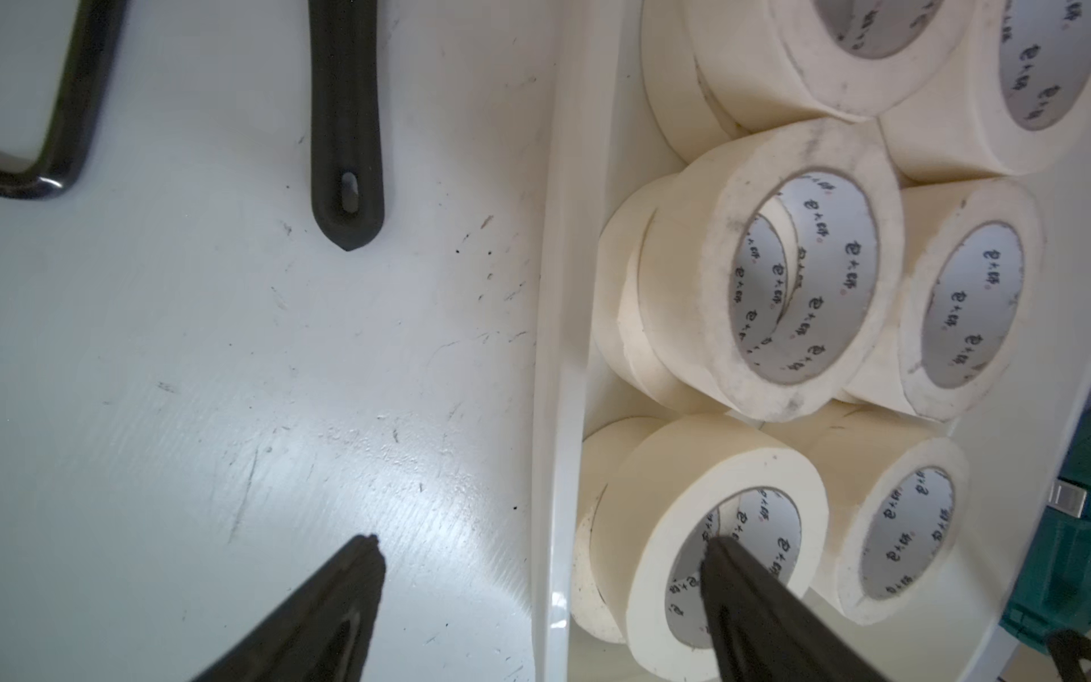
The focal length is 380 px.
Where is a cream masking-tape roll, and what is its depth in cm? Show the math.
Pixel: (710, 479)
Edge pixels: (614, 620), (792, 450)
Size in pixels = sqrt((792 - 614)^2 + (620 - 450)^2) = 246 px
Actual size ≈ 10.4 cm
Distance = focal length * actual size / size in pixels = 380 * 10.4 / 246 = 16.1 cm
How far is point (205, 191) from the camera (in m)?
0.145
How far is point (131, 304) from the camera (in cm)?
14.5
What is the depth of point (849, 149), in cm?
14.4
